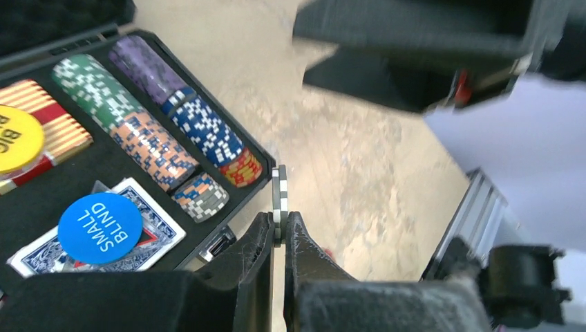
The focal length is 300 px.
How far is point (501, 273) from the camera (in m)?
0.348
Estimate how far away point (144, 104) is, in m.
0.275
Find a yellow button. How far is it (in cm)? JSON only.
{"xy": [21, 128], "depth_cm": 20.2}
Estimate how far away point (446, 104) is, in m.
0.164
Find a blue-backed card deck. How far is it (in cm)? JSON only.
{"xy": [41, 259], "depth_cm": 19.4}
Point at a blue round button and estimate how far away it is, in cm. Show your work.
Location: (100, 221)
Edge pixels: (85, 196), (115, 259)
Span in the image = √((115 - 85)² + (259 - 196)²) = 70 px
True span ≈ 4.8 cm
Distance from the camera = focal length · true span / span in the image = 300 · 4.8 / 70 = 20.6 cm
